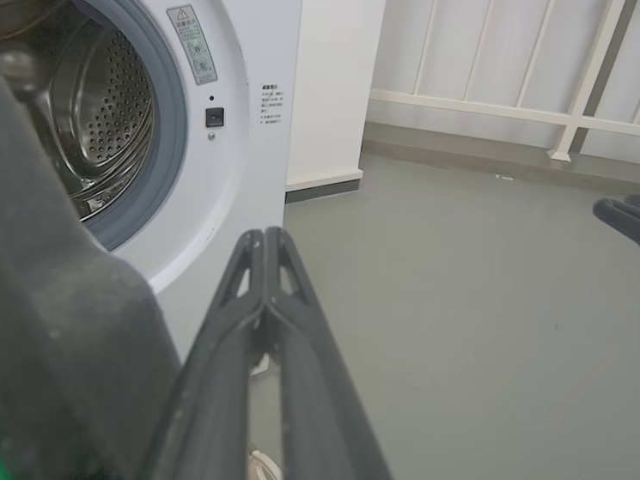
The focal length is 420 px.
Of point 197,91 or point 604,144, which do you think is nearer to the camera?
point 197,91

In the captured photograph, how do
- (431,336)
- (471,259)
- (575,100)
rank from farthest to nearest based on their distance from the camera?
(575,100) → (471,259) → (431,336)

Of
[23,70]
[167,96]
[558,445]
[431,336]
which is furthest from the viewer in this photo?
[431,336]

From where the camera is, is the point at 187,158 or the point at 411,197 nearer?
the point at 187,158

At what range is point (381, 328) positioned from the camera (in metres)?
0.93

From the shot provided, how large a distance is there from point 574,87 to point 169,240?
1872 mm

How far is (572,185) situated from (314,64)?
120.2cm

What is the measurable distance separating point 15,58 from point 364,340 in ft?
2.69

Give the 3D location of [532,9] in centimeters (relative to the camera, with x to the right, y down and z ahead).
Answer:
(83.2, -91.1, 168.2)

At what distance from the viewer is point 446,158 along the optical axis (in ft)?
5.97

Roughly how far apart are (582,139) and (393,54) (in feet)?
2.91

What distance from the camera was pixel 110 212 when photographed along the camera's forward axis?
1.574ft

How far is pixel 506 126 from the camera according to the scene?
194.5 centimetres

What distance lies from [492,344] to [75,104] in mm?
947

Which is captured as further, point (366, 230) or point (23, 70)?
point (366, 230)

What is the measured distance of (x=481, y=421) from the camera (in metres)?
0.76

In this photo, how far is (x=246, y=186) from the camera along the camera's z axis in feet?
1.72

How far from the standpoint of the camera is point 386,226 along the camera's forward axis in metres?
1.30

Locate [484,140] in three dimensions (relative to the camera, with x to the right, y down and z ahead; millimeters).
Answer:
(739, -457, 1986)

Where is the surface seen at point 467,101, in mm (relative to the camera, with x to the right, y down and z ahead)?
(638, -606, 1883)

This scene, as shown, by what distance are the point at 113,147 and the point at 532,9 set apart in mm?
1694

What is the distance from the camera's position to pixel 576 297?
110.3cm

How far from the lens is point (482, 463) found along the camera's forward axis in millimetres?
693
